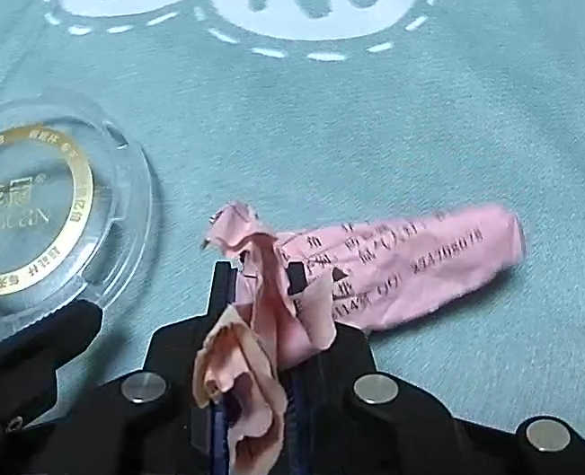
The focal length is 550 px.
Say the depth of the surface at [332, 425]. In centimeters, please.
8.0 centimeters

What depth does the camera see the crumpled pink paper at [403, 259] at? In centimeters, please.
13.5 centimeters

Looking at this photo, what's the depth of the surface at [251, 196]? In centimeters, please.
16.6 centimeters

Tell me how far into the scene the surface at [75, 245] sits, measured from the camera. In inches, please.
5.9 inches

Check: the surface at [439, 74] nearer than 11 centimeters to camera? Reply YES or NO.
NO

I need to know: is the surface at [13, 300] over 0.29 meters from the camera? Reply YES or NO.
NO

